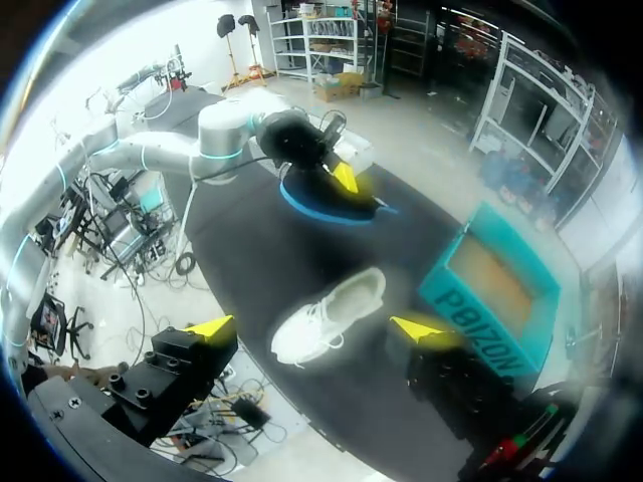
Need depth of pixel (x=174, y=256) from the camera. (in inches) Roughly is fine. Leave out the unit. 59
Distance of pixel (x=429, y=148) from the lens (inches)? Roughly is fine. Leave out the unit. 81
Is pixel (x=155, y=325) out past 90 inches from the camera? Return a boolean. False
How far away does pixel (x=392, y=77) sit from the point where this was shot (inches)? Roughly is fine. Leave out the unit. 138
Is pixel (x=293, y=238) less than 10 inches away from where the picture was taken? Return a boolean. False
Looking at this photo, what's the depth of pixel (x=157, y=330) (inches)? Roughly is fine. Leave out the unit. 46
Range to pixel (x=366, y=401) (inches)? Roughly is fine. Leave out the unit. 14
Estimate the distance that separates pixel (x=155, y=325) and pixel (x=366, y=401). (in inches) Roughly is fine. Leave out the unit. 62
